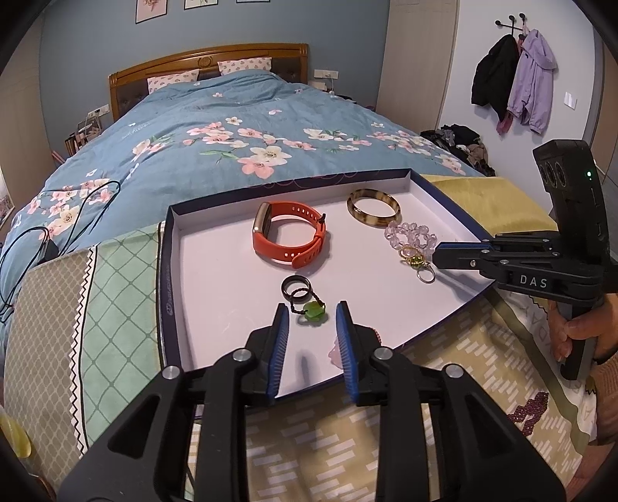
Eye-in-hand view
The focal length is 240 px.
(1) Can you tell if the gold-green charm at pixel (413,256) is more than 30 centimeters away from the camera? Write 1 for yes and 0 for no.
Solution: 0
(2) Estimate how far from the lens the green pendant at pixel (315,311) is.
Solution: 15.9 centimeters
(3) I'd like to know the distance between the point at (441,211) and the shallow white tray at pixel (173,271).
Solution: 29.7 centimeters
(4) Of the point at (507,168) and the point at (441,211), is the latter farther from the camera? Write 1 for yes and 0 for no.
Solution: 0
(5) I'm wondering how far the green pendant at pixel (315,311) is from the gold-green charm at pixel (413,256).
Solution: 11.1 centimeters
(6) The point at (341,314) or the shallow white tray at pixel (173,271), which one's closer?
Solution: the point at (341,314)
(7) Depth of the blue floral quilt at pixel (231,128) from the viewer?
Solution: 64.7 centimeters
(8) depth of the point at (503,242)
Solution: 16.0 centimeters
